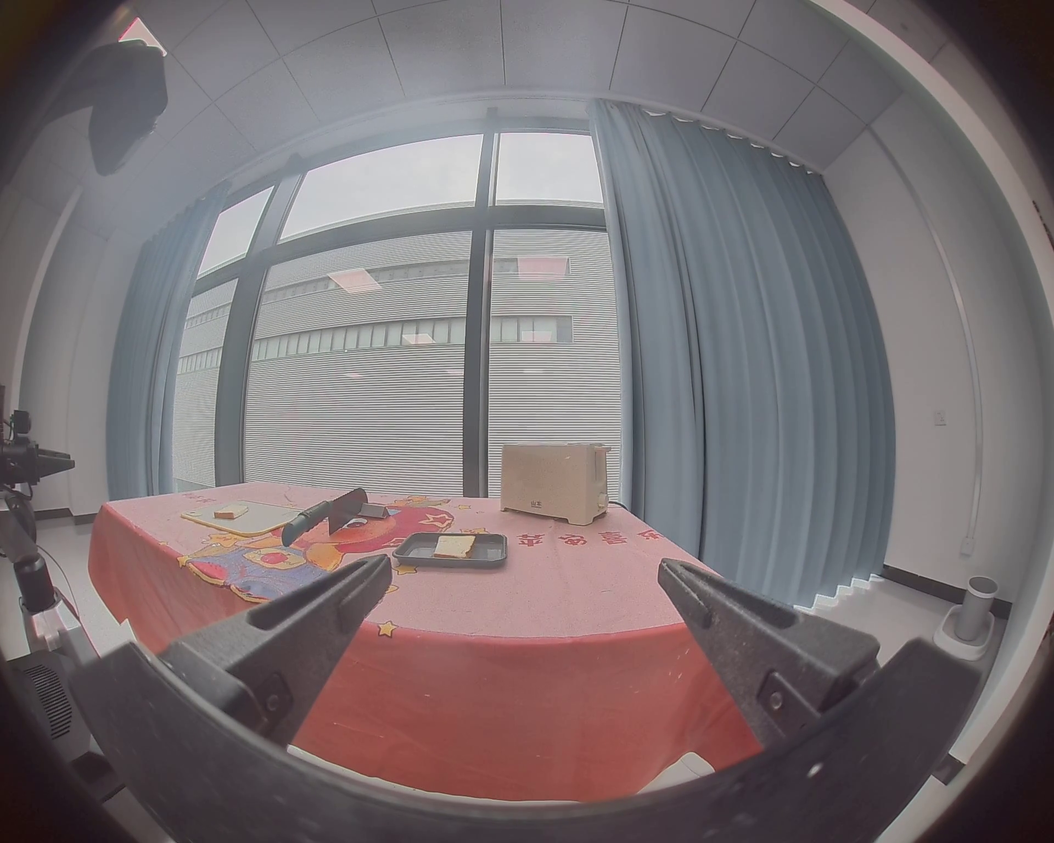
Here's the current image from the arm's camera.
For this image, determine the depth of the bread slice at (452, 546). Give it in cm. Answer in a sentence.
Its depth is about 39.3 cm.
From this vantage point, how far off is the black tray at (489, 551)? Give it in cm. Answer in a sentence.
I'd say 39.7 cm.
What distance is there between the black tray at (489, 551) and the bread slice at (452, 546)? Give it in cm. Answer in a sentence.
It comes to 5.5 cm.
